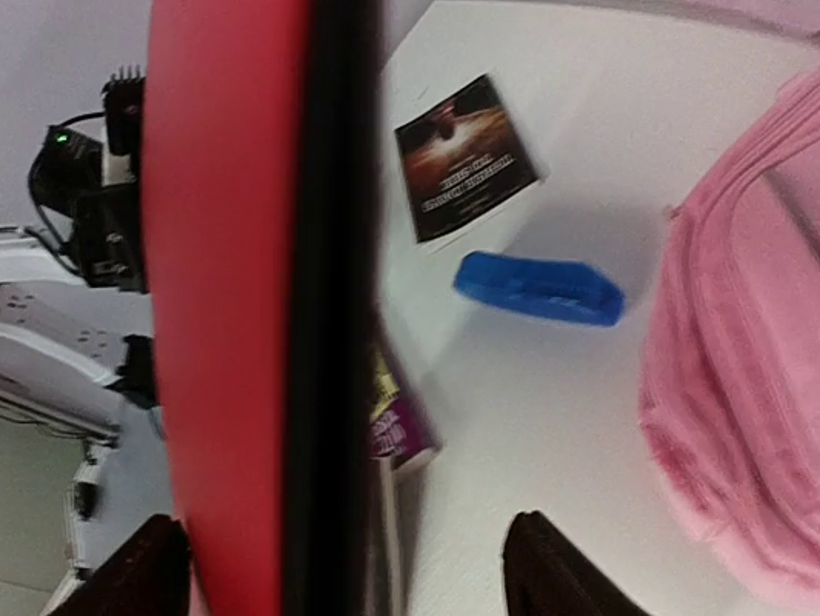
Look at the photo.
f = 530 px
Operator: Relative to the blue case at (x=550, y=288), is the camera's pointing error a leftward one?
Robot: yes
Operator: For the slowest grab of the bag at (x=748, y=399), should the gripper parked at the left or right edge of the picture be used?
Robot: left
